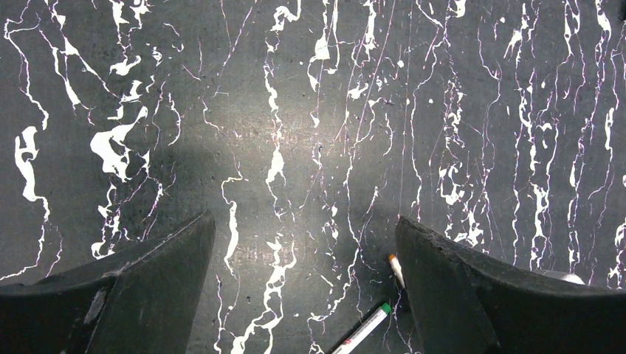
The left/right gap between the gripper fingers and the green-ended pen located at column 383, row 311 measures 8 cm right.
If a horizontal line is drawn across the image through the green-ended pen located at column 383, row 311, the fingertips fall above it.
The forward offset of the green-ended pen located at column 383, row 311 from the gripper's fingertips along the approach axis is 2 cm.
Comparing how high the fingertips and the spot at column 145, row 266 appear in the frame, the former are higher.
